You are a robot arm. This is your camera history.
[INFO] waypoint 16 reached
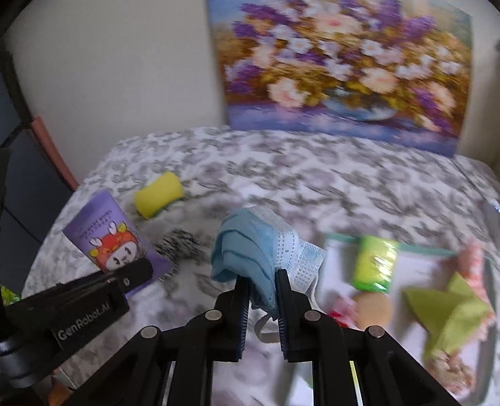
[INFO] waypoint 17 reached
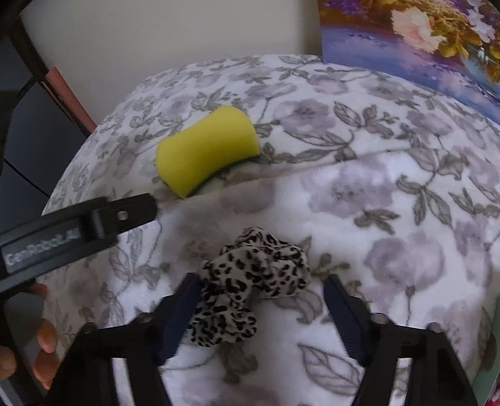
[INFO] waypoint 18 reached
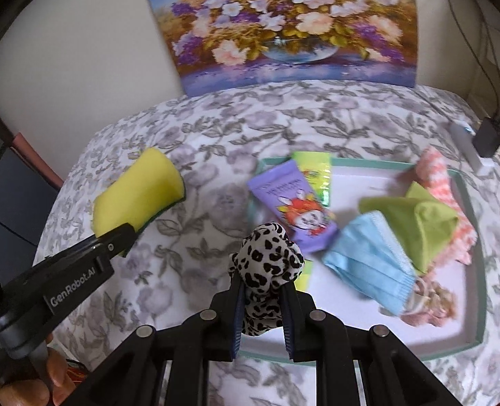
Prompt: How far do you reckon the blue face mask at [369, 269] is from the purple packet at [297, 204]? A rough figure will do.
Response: Around 4in, point to point.

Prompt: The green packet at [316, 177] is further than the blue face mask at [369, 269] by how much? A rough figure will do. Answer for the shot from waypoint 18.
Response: Depth difference is 2in.

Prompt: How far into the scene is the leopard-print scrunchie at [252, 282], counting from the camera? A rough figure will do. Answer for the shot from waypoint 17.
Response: I'd say 5in.

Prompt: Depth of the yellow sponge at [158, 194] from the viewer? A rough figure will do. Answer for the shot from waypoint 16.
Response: That's 14in.

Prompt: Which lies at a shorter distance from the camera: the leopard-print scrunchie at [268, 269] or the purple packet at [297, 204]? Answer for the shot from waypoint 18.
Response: I'd say the leopard-print scrunchie.

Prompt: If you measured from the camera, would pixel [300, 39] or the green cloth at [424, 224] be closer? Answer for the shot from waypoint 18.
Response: The green cloth at [424, 224], by the look of it.

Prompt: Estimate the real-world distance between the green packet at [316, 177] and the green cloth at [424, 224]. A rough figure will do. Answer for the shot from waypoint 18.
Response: Around 5in, point to point.

